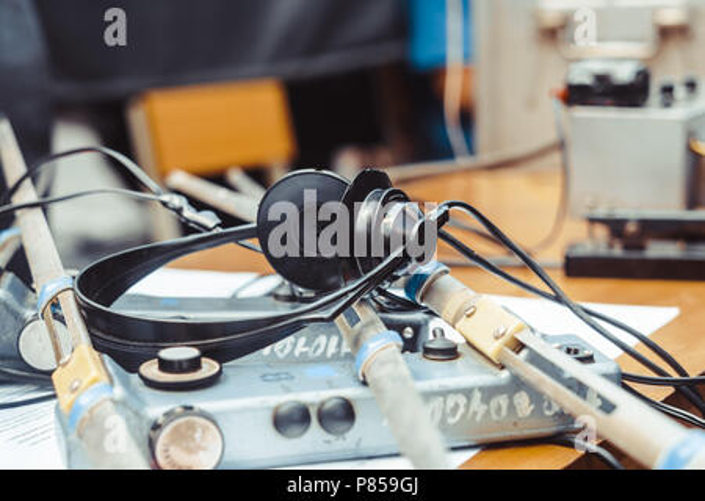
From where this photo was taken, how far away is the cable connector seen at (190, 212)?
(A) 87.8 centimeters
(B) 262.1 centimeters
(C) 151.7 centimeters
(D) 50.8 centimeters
(A)
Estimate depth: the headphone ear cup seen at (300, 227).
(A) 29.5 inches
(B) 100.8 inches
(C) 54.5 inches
(A)
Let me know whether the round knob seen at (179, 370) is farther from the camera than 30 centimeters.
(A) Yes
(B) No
(A)
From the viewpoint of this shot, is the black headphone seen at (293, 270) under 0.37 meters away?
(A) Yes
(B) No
(B)
